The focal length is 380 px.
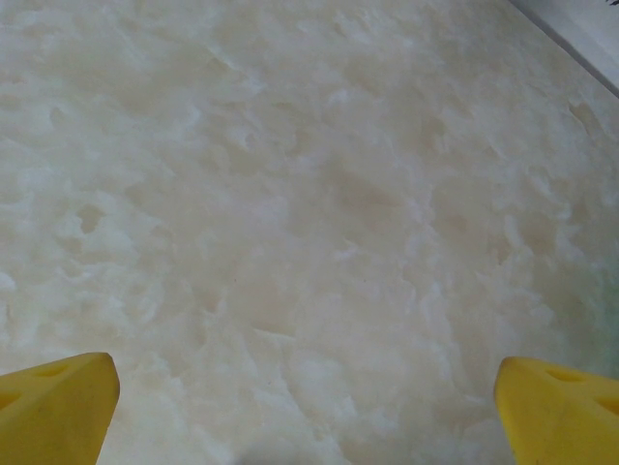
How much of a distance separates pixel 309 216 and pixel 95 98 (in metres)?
0.131

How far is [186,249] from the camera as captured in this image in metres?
0.194

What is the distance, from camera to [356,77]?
262 millimetres

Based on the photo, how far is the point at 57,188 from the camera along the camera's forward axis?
18.1 cm

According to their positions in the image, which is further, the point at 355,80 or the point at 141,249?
the point at 355,80

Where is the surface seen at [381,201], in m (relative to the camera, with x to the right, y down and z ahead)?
(0.050, -0.022, 0.243)

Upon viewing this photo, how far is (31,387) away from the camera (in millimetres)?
72

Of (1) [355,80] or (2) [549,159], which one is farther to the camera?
(2) [549,159]

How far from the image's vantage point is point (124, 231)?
0.187 m

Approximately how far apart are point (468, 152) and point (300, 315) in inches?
7.01

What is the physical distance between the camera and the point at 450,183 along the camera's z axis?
0.872ft

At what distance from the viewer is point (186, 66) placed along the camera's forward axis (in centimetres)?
22.1

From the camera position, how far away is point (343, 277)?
22.0cm

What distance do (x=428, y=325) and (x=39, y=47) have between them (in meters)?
0.265

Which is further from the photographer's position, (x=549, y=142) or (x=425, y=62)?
(x=549, y=142)

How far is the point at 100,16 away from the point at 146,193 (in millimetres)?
108

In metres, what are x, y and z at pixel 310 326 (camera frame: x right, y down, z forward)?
(0.004, 0.049, 0.206)
